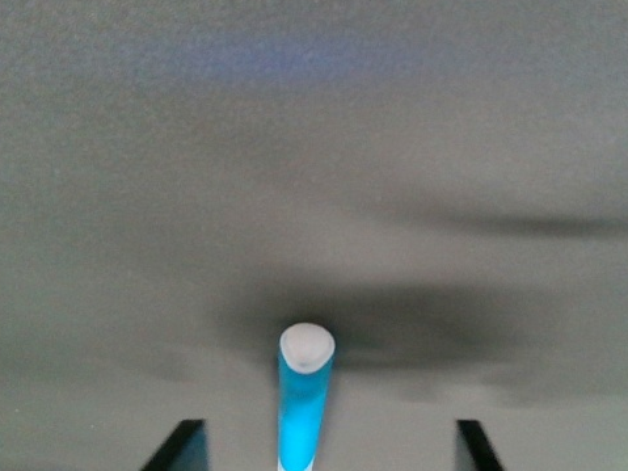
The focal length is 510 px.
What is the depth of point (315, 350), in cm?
13.8
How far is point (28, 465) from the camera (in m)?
0.283
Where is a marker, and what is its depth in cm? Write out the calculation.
Pixel: (302, 407)
Opposite edges: (278, 410), (324, 411)
Size in the image = sqrt((324 - 278)^2 + (411 - 410)^2) = 46 px
Actual size ≈ 1.5 cm
Depth = focal length * actual size / size in the image = 510 * 1.5 / 46 = 16.6 cm
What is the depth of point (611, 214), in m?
0.099
